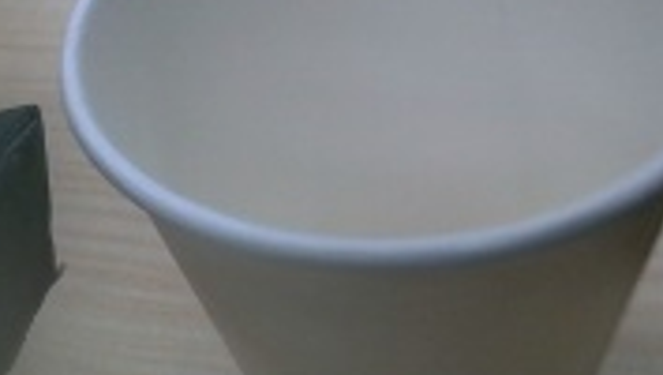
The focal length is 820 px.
Which of the two, the cup seen at column 417, row 178 or the point at column 492, row 354, is further from the camera?
A. the cup seen at column 417, row 178
B. the point at column 492, row 354
A. the cup seen at column 417, row 178
Need depth of the point at column 58, row 24 from the camera.
A. 256 mm
B. 25 mm
C. 54 mm
D. 118 mm
A. 256 mm
Please verify whether the lens is less than 60 mm from the point at column 503, row 118.
A. Yes
B. No
B. No
Is the separation between the point at column 488, row 301 and the camera under 30 mm?
A. No
B. Yes
A. No
